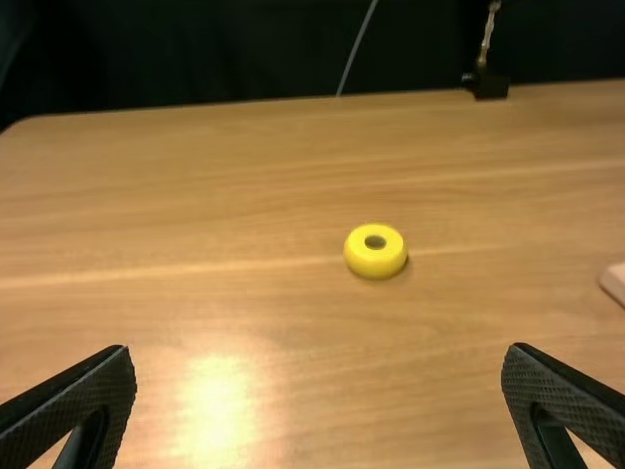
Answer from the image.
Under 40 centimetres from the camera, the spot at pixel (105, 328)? yes
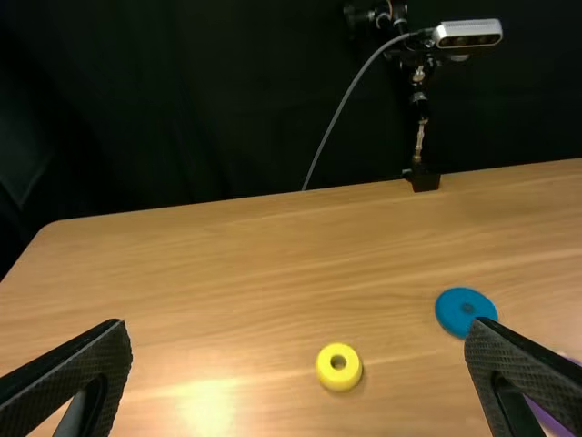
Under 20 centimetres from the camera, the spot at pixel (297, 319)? no
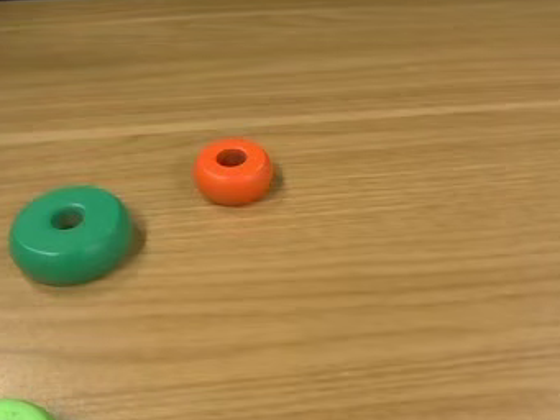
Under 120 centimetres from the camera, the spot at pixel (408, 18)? yes
